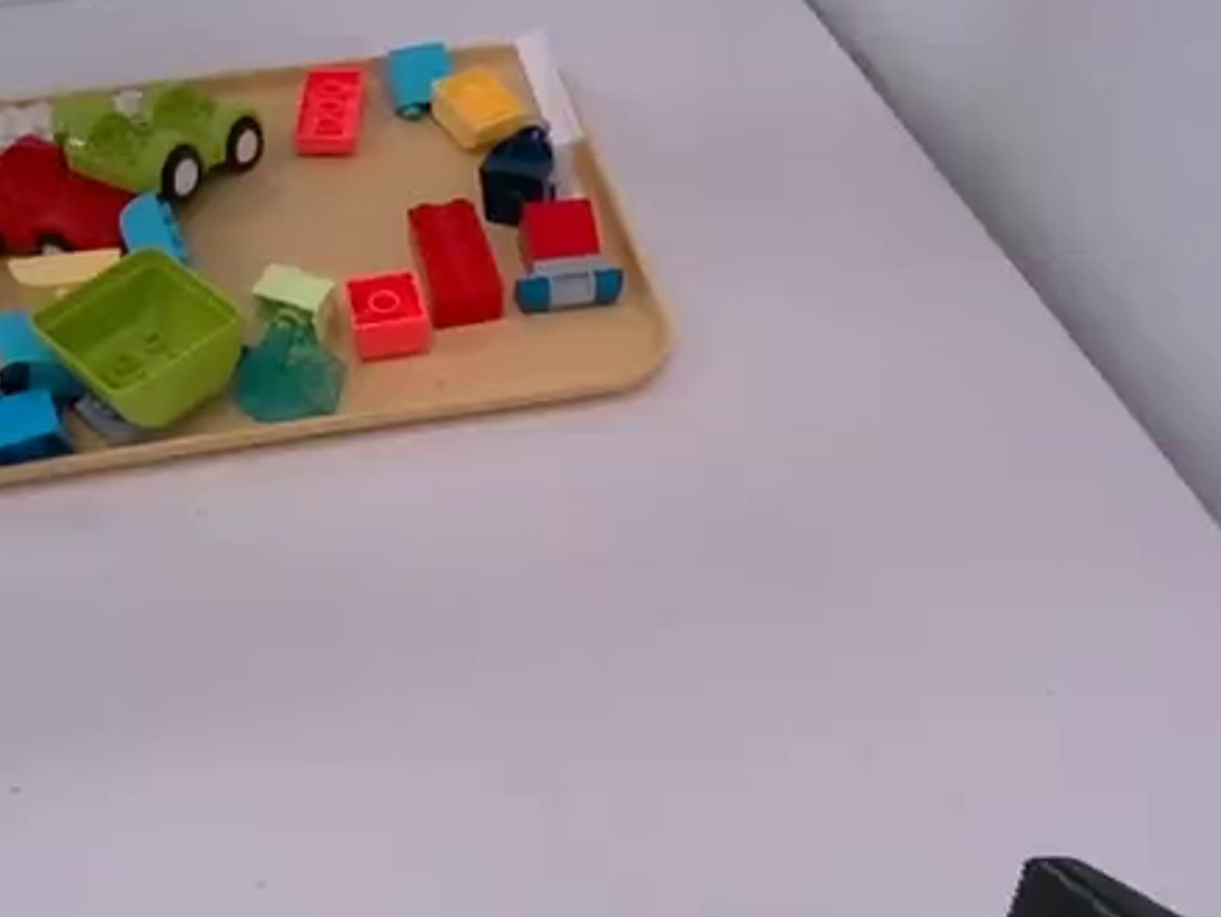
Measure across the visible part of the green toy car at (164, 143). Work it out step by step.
Physical size ≈ 9.6 cm
Edges: (65, 155), (259, 132)
Apparent size = √((259 - 65)² + (155 - 132)²) = 195 px
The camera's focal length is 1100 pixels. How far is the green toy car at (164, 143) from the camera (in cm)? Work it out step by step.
Depth = focal length × physical size / apparent size = 1100 × 9.6 / 195 = 54.2 cm
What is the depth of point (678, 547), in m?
0.430
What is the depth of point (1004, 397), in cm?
47.9
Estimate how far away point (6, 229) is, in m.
0.506
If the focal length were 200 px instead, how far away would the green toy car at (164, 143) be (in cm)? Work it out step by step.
Depth = focal length × physical size / apparent size = 200 × 9.6 / 195 = 9.8 cm
